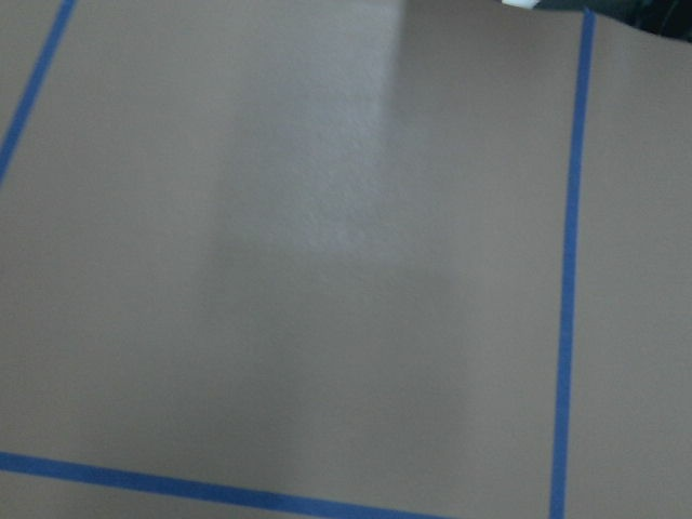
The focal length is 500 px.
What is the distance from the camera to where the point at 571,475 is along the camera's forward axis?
325mm

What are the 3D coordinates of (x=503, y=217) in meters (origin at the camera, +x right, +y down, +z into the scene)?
(0.114, -0.029, 0.366)

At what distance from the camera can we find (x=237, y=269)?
33.5 cm

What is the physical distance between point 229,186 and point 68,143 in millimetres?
114

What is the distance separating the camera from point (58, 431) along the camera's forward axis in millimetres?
298

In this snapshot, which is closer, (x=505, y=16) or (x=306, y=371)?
(x=306, y=371)

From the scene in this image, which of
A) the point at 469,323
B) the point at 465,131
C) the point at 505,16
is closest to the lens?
the point at 469,323

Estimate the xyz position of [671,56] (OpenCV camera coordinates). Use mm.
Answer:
(274, -170, 419)

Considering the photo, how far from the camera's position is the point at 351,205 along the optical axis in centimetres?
35.6

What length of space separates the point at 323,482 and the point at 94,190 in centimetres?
24.4

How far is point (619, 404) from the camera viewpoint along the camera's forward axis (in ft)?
1.116

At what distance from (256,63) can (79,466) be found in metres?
0.297

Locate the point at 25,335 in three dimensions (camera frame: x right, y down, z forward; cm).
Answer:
(-20.0, 4.8, 31.0)

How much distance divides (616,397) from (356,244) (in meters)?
0.207

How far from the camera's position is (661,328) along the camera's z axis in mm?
358

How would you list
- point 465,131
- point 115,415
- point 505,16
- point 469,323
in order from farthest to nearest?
point 505,16 > point 465,131 > point 469,323 > point 115,415

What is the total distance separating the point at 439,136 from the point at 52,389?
0.312m

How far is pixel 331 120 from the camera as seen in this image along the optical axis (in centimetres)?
37.2

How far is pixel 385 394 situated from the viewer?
12.80 inches

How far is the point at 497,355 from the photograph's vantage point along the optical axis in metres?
0.340

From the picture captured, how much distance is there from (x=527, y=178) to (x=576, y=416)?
17.2 centimetres

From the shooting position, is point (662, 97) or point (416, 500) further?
point (662, 97)

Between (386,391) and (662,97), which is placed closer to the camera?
(386,391)
